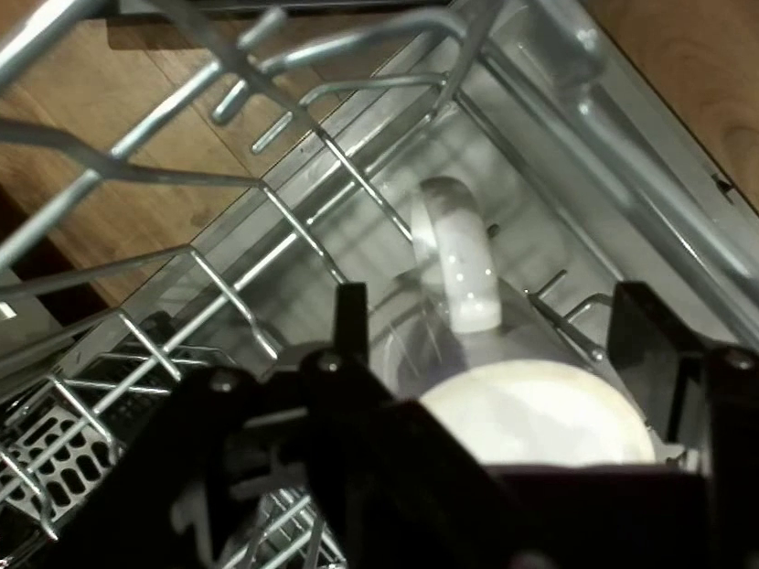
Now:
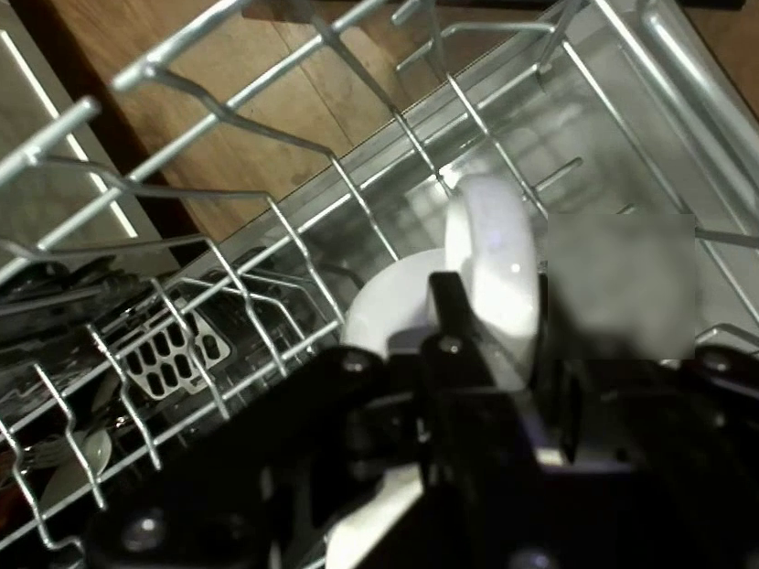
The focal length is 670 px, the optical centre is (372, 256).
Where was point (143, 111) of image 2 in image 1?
[10, 165]
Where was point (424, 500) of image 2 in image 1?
on the gripper
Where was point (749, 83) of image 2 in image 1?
[653, 65]
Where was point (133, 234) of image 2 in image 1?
[12, 313]
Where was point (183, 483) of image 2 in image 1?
on the gripper
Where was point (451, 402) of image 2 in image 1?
on the gripper
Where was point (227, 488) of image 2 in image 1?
on the gripper
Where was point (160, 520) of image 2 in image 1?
on the gripper
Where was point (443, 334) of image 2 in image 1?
on the gripper
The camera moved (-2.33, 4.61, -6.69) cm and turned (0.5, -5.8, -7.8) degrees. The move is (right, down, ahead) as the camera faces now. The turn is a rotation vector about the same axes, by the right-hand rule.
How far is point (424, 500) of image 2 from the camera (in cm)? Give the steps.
Match in image 1: it moves with the camera, so can't triangulate
Depth by eye ≈ 9.3 cm
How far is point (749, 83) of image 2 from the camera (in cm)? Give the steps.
Match in image 1: (653, 65)
Lens distortion: small
Without the rotation = (653, 65) rotated by (-0.5, 5.8, 7.8) degrees = (760, 108)
Parallax in y = 108 - 83 = 25 px
Pixels from centre = 108 - 256 = -148 px
Depth = (focal length · move down - pixels from centre · move ahead) / parallax = (670 · 4.61 - (-148) · (-6.69)) / 25 = (3088.7 - 990.12) / 25 = 2098.58 / 25 = 83.9 cm
